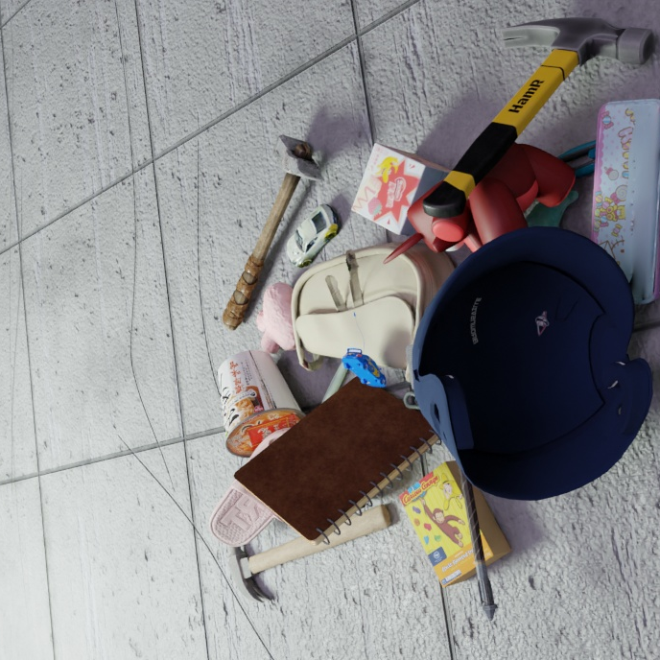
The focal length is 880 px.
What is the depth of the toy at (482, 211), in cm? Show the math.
Opposite edges: (386, 262), (560, 160)
True size ~ 23.0 cm
Size in pixels = sqrt((560 - 386)**2 + (262 - 160)**2) = 202 px
Depth = focal length * true size / size in pixels = 880 * 23.0 / 202 = 100.2 cm
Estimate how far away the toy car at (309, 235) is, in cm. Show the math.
Opposite edges: (335, 211), (289, 261)
True size ~ 9.8 cm
Size in pixels = sqrt((335 - 289)**2 + (261 - 211)**2) = 68 px
Depth = focal length * true size / size in pixels = 880 * 9.8 / 68 = 126.8 cm
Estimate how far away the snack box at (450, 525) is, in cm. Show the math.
Opposite edges: (422, 477), (472, 576)
True size ~ 13.7 cm
Size in pixels = sqrt((472 - 422)**2 + (576 - 477)**2) = 111 px
Depth = focal length * true size / size in pixels = 880 * 13.7 / 111 = 108.6 cm
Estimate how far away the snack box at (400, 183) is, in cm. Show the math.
Opposite edges: (413, 153), (381, 226)
True size ~ 10.2 cm
Size in pixels = sqrt((413 - 381)**2 + (226 - 153)**2) = 80 px
Depth = focal length * true size / size in pixels = 880 * 10.2 / 80 = 112.2 cm
